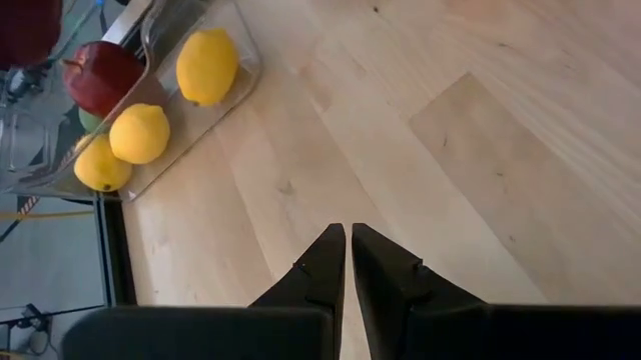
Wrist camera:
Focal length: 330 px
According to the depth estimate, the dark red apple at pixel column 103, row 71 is 29.7 cm from the camera.
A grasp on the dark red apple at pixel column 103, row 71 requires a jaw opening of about 5.8 cm.
